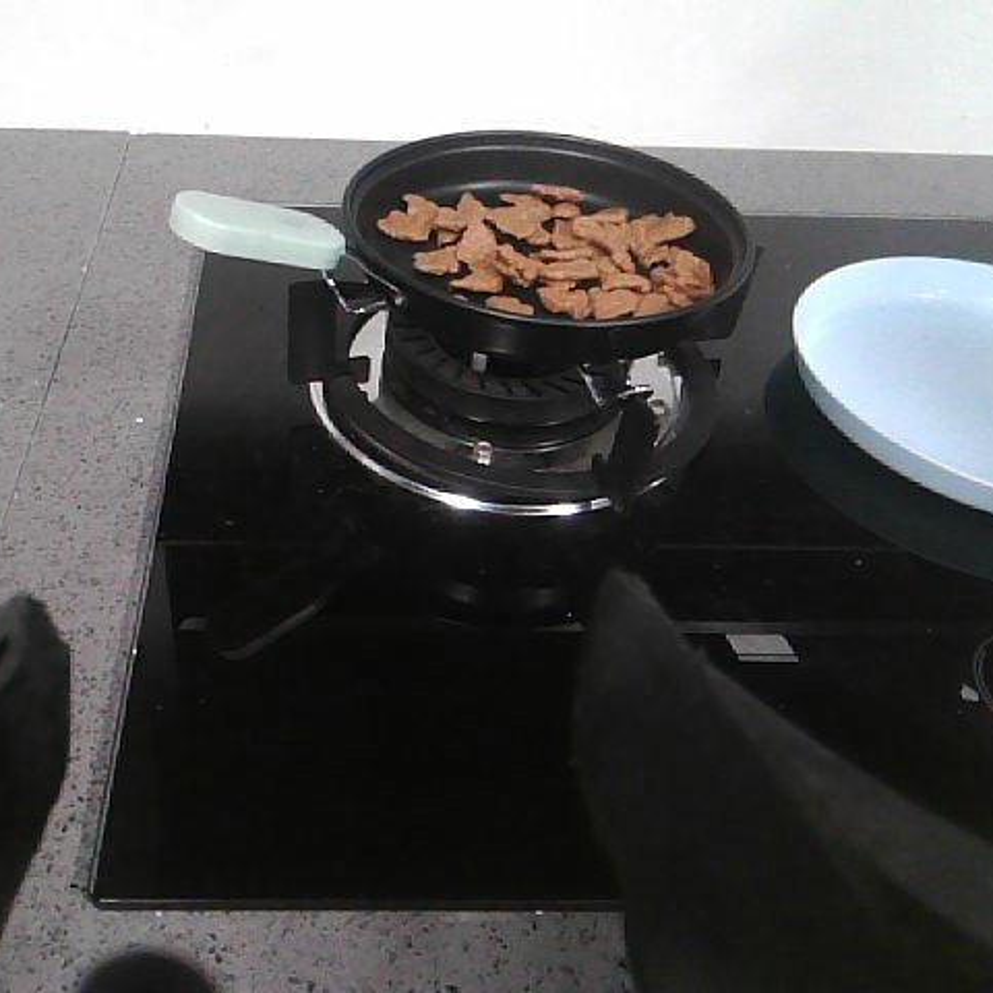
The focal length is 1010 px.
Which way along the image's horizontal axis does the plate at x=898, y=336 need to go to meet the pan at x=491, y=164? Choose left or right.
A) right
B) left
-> B
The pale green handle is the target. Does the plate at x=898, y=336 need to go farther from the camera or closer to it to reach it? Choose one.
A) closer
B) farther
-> A
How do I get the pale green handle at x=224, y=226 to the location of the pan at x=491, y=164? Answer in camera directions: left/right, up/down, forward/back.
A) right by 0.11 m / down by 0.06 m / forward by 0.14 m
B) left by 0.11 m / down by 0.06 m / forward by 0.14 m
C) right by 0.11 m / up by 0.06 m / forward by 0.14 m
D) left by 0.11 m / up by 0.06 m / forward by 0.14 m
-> C
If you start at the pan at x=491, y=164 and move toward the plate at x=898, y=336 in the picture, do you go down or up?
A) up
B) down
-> B
